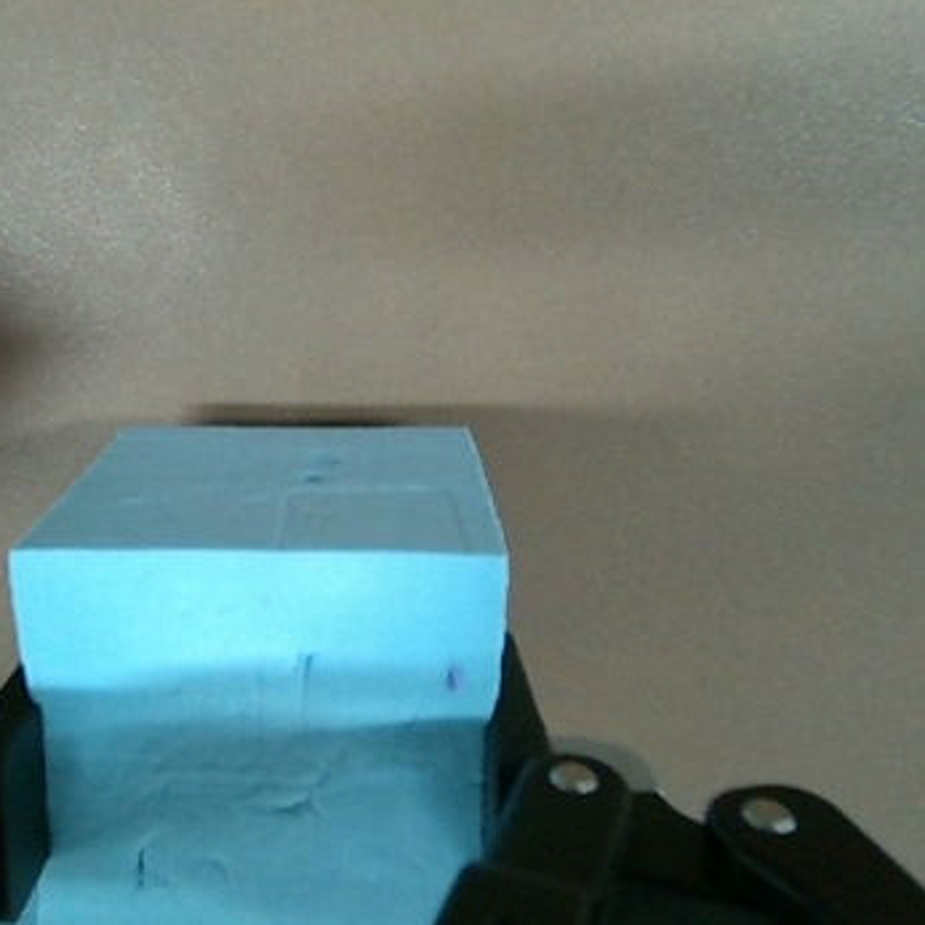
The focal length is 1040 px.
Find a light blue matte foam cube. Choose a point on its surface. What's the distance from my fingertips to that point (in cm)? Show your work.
Where the fingertips would meet: pixel (274, 716), depth ≈ 16.4 cm
Light blue matte foam cube: pixel (262, 614), depth ≈ 12.7 cm
Forward = object depth - fingertip depth = 12.7 - 16.4 = -3.7 cm
Right of the fingertips ≈ 0.1 cm
Down from the fingertips ≈ -2.7 cm
Straight-line distance = √(forward² + right² + down²) = √((-3.7)² + 0.1² + (-2.7)²) = 4.6 cm
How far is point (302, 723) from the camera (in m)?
0.130
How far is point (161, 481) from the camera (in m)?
0.152
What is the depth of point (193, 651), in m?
0.129
